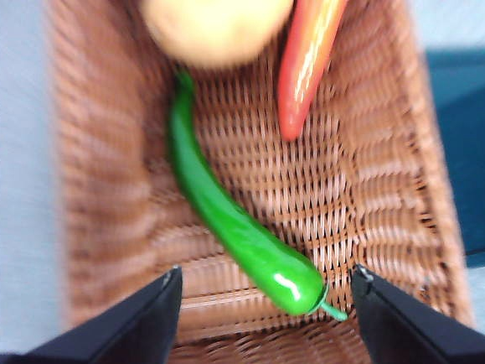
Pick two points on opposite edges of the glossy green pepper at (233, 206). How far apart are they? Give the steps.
Actual size ≈ 14.7 cm
Edge pixels: (170, 110), (305, 314)
Apparent size = √((305 - 170)² + (314 - 110)²) = 245 px
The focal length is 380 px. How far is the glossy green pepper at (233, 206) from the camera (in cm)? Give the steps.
Depth = focal length × actual size / apparent size = 380 × 14.7 / 245 = 22.8 cm
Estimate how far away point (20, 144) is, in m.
0.244
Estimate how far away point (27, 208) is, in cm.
24.0
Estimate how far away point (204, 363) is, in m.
0.207
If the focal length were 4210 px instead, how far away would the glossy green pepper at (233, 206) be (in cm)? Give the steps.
Depth = focal length × actual size / apparent size = 4210 × 14.7 / 245 = 252.6 cm
